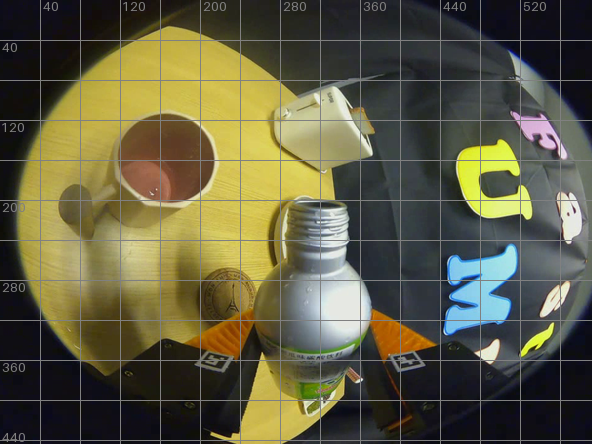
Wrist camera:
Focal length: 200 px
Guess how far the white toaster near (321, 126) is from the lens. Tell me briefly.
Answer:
I'd say 361 millimeters.
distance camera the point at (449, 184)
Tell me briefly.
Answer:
Depth: 506 millimeters.
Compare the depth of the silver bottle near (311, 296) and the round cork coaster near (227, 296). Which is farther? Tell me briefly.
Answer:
Farther: the round cork coaster
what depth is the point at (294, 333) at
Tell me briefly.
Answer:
The point at (294, 333) sits about 82 millimeters away.
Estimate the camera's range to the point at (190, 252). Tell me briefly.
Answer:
Its depth is about 224 millimeters.
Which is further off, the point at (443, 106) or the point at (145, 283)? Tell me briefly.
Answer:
The point at (443, 106), I'd say.
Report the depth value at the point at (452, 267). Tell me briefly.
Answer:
Around 479 millimeters.
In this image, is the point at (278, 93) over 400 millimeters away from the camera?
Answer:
Yes.
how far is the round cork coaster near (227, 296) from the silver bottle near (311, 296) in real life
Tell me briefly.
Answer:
About 199 millimeters.
